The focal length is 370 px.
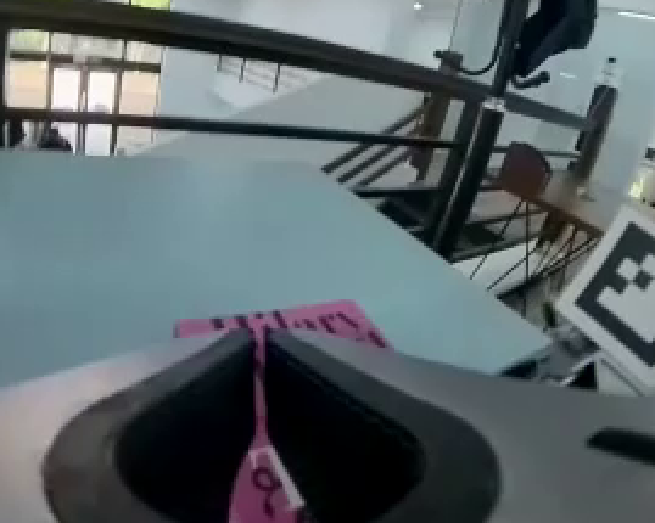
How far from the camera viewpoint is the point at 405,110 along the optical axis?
293.0 cm

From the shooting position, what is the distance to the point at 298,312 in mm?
320

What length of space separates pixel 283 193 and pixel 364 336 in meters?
0.35

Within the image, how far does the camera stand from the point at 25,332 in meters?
0.23

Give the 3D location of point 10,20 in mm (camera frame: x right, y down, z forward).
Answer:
(-535, -378, 379)

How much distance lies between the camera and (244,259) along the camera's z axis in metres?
0.41

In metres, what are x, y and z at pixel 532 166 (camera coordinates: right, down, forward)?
(0.703, -0.283, 1.177)

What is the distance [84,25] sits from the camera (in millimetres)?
457

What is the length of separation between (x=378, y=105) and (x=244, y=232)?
8.618 ft

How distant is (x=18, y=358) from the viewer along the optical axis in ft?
0.71

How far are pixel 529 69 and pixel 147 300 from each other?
0.74 meters

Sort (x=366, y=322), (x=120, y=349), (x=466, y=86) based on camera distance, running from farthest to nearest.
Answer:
1. (x=466, y=86)
2. (x=366, y=322)
3. (x=120, y=349)

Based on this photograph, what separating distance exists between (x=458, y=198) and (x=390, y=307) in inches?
17.95

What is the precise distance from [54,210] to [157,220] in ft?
0.42

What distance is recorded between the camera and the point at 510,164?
1213mm

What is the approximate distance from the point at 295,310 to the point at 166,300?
0.385 ft

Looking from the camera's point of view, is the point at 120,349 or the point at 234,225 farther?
the point at 234,225

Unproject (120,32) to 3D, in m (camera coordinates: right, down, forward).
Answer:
(-0.375, -0.404, 0.504)

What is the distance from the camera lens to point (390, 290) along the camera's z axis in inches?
17.35

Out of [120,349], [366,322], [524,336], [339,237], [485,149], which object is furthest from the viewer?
[485,149]

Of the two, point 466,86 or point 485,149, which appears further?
point 466,86

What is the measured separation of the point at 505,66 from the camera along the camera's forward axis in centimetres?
62.2

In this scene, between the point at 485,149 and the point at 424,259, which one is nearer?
the point at 424,259
